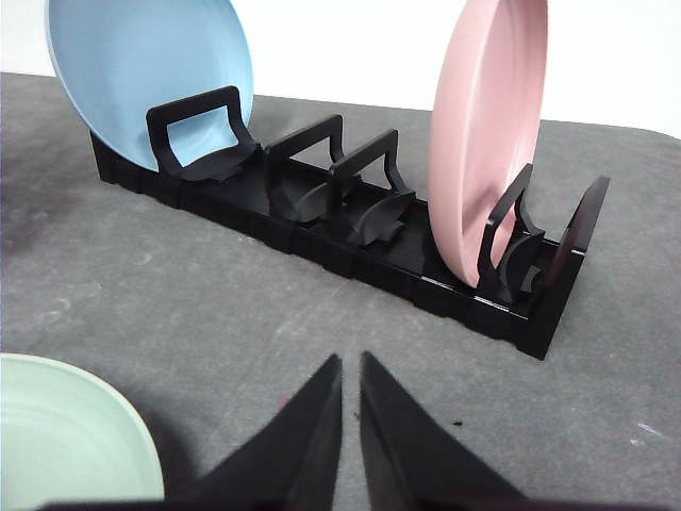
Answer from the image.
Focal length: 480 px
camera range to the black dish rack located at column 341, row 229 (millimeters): 350
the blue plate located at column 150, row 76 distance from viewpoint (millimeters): 426
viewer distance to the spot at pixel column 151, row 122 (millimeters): 385
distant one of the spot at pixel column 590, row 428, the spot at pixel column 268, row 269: spot at pixel column 268, row 269
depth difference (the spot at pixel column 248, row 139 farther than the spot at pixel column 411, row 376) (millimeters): 202
